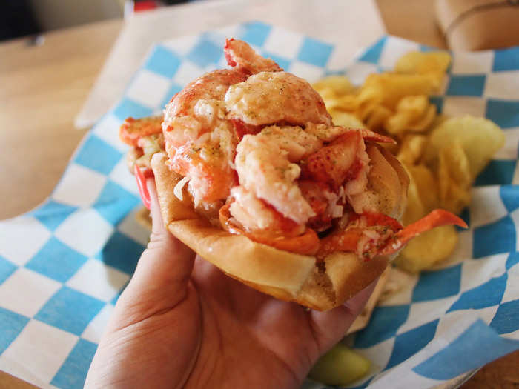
Q: Quick question, how long is the chunk of lobster tail meat at (276, 101)? Answer in a sentence.
A: Measured end to end, the chunk of lobster tail meat at (276, 101) is approximately 4.0cm.
Q: Let me know whether the chunk of lobster tail meat at (276, 101) exceeds 1cm in width. Answer yes or no.
A: yes
Q: Looking at the toasted hot dog bun at (276, 261), how wide is it? Answer in a sentence.
A: The true width of the toasted hot dog bun at (276, 261) is 6.8cm.
Q: How far should the jaws open to grab the potato chip at (468, 139)? Answer in a sentence.
A: The width of the potato chip at (468, 139) is 4.5cm.
Q: Roughly how far is the potato chip at (468, 139) from the toasted hot dog bun at (276, 261) in the actual scene? Answer in a sentence.
A: Going straight from the potato chip at (468, 139) to the toasted hot dog bun at (276, 261) covers 20.1cm.
Q: Quick one: the potato chip at (468, 139) or the chunk of lobster tail meat at (276, 101), which is farther out from the camera? Answer in a sentence.
A: Of the chunk of lobster tail meat at (276, 101) and the potato chip at (468, 139), the one with the larger depth is the potato chip.
Q: Say how far the chunk of lobster tail meat at (276, 101) is from the pile of potato chips at (418, 142). Answer in a sentence.
A: The straight-line distance between the chunk of lobster tail meat at (276, 101) and the pile of potato chips at (418, 142) is 16.7cm.
Q: So how far away from us is the pile of potato chips in this picture? Answer in a sentence.
A: The z-distance from the camera to the pile of potato chips is 38.7cm.
